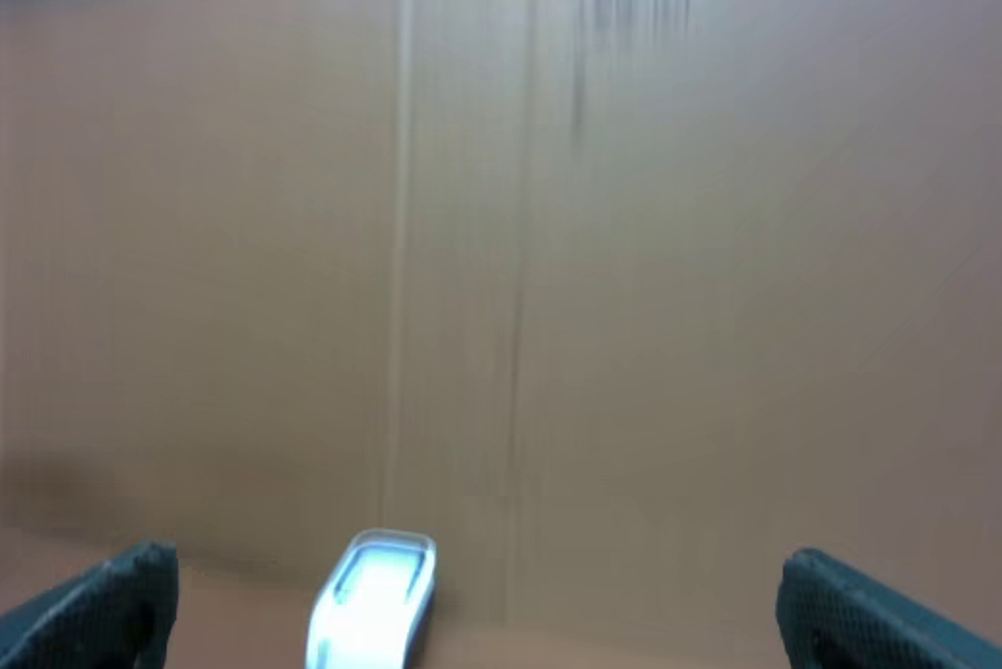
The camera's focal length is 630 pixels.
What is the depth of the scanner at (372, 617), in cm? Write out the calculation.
Actual size ≈ 9.7 cm
Endpoints: (316, 601), (420, 632)
Size in the image = √((420 − 316)² + (632 − 601)²) = 109 px
Depth = focal length × actual size ÷ size in the image = 630 × 9.7 ÷ 109 = 56.1 cm
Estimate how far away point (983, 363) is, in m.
0.530
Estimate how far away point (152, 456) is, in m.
0.823
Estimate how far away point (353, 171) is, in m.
0.712
